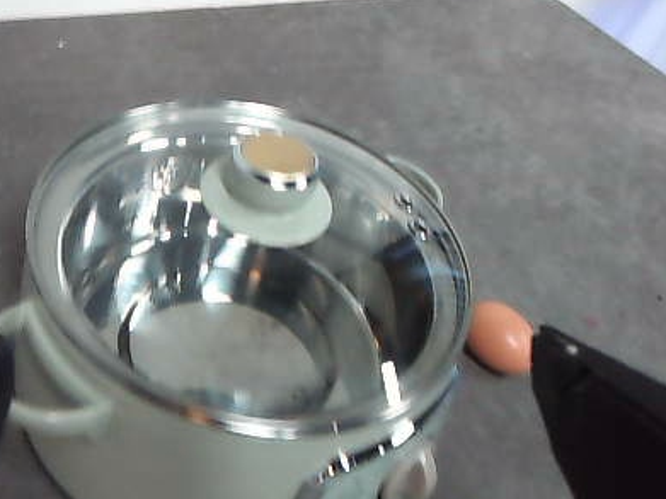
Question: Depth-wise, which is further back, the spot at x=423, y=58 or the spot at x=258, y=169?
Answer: The spot at x=423, y=58.

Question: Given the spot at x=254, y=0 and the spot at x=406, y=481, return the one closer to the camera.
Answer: The spot at x=406, y=481.

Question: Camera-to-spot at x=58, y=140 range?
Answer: 638 mm.

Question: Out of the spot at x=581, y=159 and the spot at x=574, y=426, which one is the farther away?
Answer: The spot at x=581, y=159.

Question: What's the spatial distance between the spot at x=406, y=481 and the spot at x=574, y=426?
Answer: 279 mm.

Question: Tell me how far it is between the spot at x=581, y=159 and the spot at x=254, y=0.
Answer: 415 mm.

